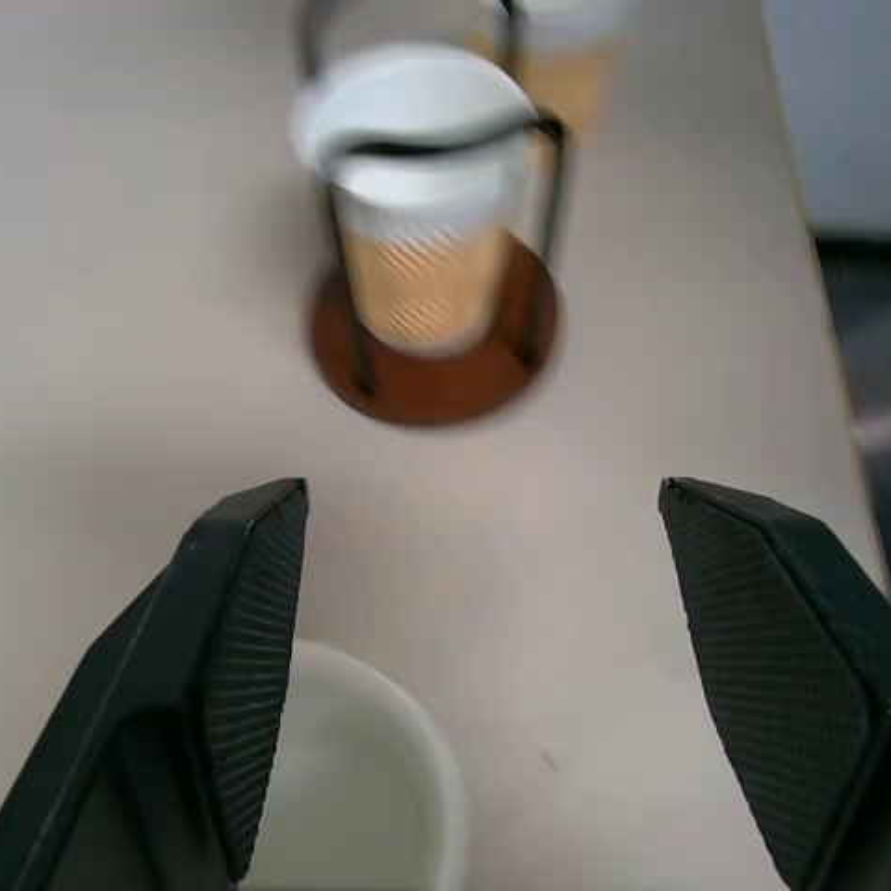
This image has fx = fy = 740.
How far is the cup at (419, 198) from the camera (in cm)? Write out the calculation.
Real size ~ 6.0 cm
Endpoints: (341, 228), (525, 159)
Size in the image = sqrt((525 - 341)**2 + (228 - 159)**2) = 197 px
Distance from the camera = focal length * real size / size in the image = 740 * 6.0 / 197 = 22.5 cm
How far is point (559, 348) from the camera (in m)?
0.303
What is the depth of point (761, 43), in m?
0.392
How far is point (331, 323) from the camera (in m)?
0.309
